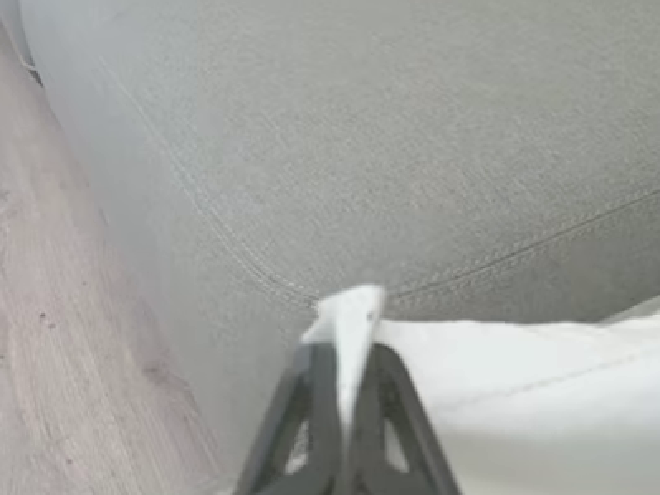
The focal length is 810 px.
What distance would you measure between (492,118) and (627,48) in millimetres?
129

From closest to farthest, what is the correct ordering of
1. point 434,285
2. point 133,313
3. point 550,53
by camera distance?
point 434,285 < point 550,53 < point 133,313

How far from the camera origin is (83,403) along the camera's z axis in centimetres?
86.9

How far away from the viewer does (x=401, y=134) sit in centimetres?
51.0

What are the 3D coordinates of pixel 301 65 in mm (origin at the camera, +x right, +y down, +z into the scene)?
(-21, -135, 617)

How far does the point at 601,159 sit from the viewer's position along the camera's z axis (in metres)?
0.475

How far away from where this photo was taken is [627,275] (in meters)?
0.457

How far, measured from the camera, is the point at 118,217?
2.450 feet

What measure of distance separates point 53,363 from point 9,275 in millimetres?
234

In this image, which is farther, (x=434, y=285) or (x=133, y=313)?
(x=133, y=313)

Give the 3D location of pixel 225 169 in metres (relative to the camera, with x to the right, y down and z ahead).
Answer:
(-0.068, -0.050, 0.538)

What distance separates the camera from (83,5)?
928 millimetres

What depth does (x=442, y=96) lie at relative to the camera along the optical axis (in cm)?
53.7

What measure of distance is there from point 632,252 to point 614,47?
176mm

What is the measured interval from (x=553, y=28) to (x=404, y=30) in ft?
0.363

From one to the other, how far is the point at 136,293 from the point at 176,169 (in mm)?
478

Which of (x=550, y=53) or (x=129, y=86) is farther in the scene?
(x=129, y=86)

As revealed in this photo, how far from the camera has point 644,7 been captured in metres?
0.614

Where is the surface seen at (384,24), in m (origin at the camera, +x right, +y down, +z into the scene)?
(0.043, -0.175, 0.651)

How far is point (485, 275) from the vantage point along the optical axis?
433 mm

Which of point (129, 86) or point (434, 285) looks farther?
point (129, 86)

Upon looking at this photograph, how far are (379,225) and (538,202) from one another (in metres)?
0.091

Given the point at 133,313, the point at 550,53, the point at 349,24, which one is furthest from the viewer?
the point at 133,313
